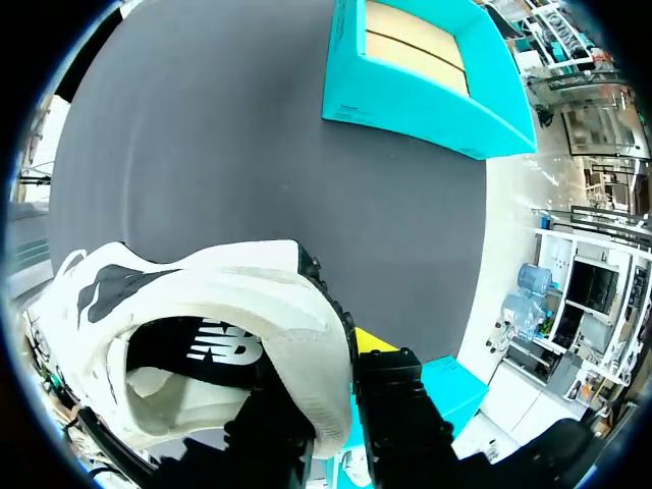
Query: quick q: the spot at pixel (481, 286) under 3000 mm from the cam? True or false?
Result: true
Query: Is the spot at pixel (489, 276) nearer to the camera than the spot at pixel (381, 328), or the other way round? Tell me briefly.
Result: That's the spot at pixel (381, 328).
Query: What distance separates the spot at pixel (378, 75) from the camera? Tell me briefly.
Result: Somewhere near 138 mm.
Query: Guess how far the spot at pixel (307, 235) is from the lens. Tell me briefly.
Result: 270 mm or so.
Query: the depth at the spot at pixel (300, 382)? Tell me briefly.
Result: 63 mm.
Query: If you stretched a string from the spot at pixel (378, 75) straight to the spot at pixel (489, 276), how long would it be? Tell me briefly.
Result: I get 1840 mm.
Query: Please tell me the depth of the spot at pixel (477, 294) as seen from the camera. Tell me briefly.
Result: The camera is 1460 mm from the spot at pixel (477, 294).
